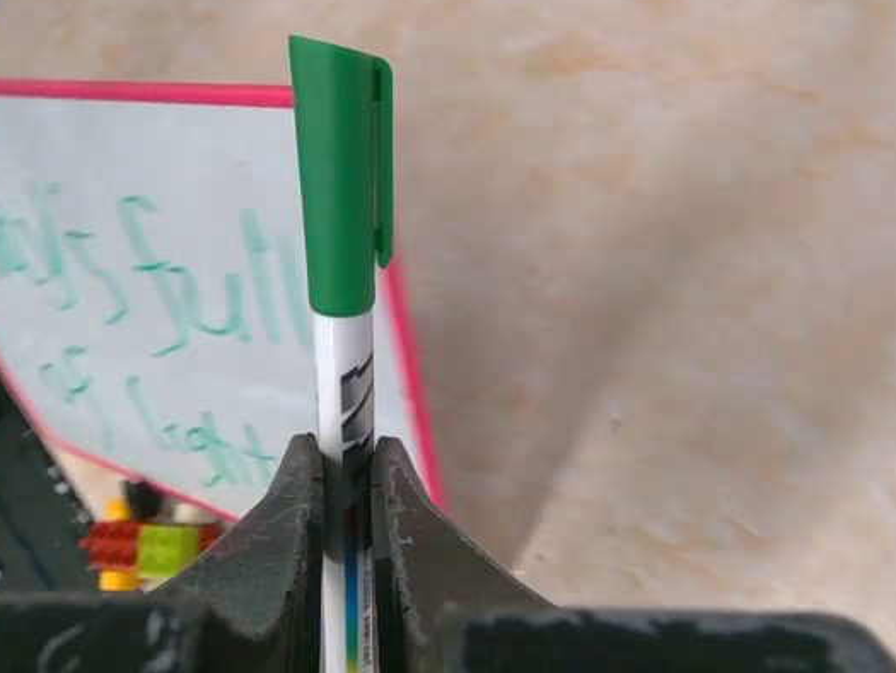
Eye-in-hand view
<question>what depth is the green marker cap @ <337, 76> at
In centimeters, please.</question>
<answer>About 9.6 cm from the camera.</answer>
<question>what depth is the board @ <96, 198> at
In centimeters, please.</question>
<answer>About 32.3 cm from the camera.</answer>
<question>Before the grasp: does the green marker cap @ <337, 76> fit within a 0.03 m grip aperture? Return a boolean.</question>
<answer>true</answer>
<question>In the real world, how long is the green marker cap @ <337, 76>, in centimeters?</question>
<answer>around 3.9 cm</answer>
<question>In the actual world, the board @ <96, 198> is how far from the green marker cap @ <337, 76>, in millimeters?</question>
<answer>I get 258 mm.</answer>
